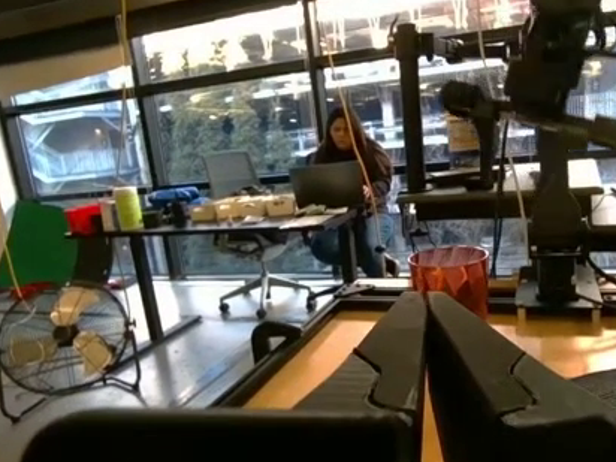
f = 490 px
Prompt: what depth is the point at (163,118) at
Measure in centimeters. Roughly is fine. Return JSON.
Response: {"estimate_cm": 388}

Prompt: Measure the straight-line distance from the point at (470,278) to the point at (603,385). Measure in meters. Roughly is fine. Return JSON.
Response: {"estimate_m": 0.19}

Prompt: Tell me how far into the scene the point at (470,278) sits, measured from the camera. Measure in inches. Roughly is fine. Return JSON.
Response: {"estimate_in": 20}

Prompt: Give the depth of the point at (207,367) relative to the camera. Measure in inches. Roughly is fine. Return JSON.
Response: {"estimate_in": 97}

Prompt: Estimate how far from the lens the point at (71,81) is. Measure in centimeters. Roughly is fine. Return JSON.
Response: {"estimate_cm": 401}

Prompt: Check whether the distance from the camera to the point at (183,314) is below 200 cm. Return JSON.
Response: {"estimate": false}

